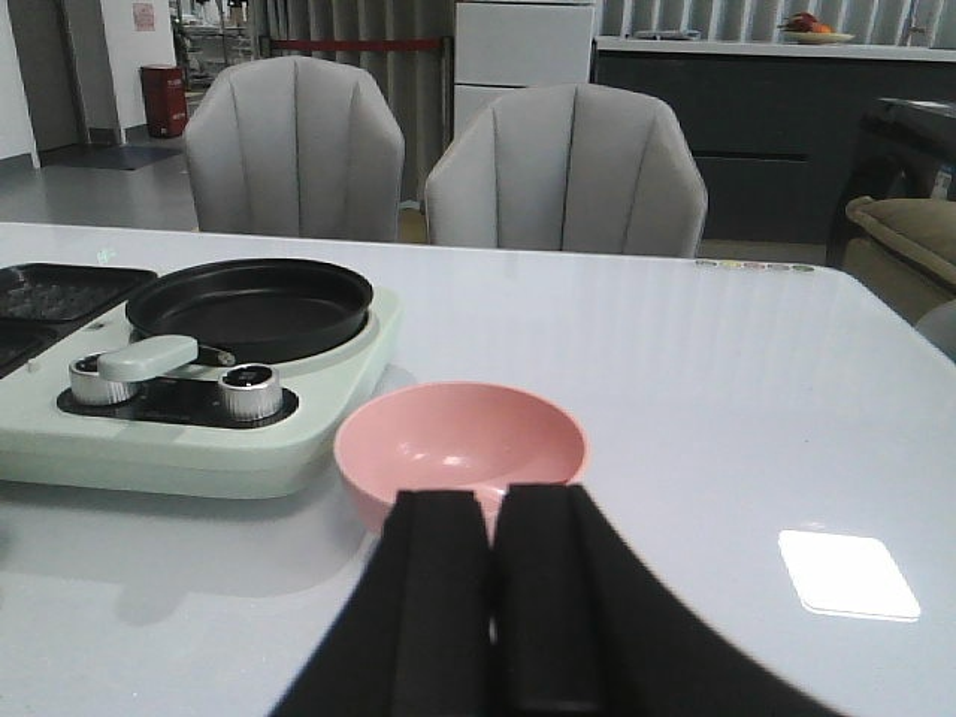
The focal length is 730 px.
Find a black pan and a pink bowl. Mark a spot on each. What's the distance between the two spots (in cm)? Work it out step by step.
Black pan: at (250, 309), depth ~ 55.4 cm
Pink bowl: at (456, 433), depth ~ 43.9 cm
Offset in the image plane ~ 17.6 cm
Depth offset = 55.4 - 43.9 = 11.5 cm
Distance = sqrt(offset in the image plane**2 + depth offset**2) = sqrt(17.6**2 + 11.5**2) = 21.0 cm
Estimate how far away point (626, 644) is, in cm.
7.5
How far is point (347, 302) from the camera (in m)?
0.559
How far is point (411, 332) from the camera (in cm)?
66.5
